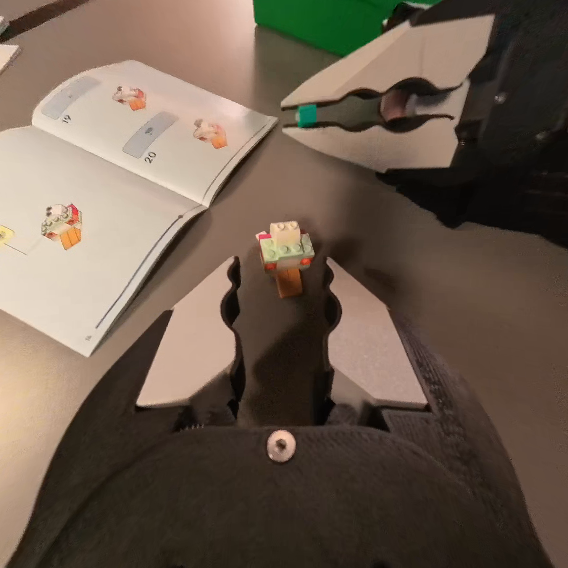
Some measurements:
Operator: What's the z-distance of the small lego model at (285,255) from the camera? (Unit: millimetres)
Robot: As far as I can tell, the small lego model at (285,255) is 143 mm from the camera.
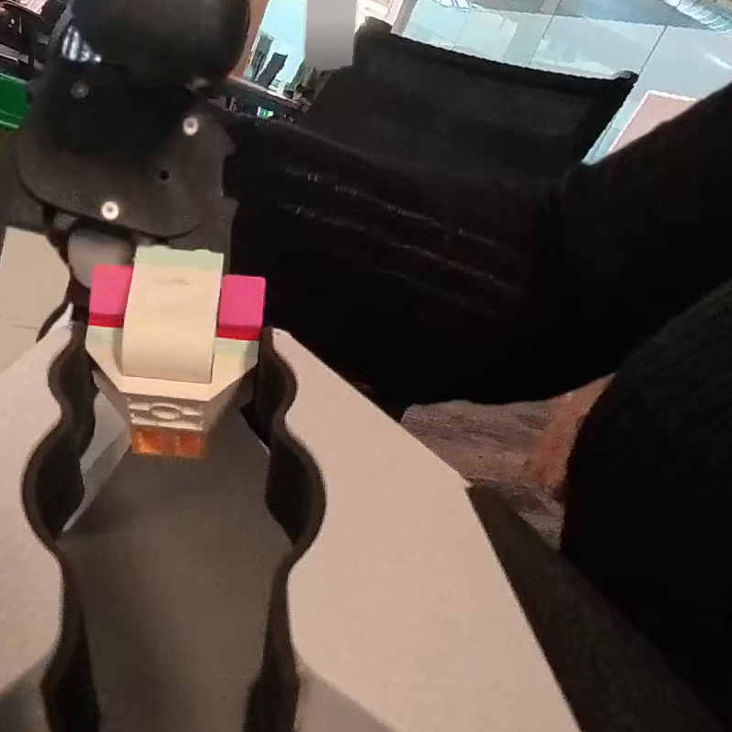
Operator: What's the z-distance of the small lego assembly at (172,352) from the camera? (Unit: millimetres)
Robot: As far as I can tell, the small lego assembly at (172,352) is 123 mm from the camera.
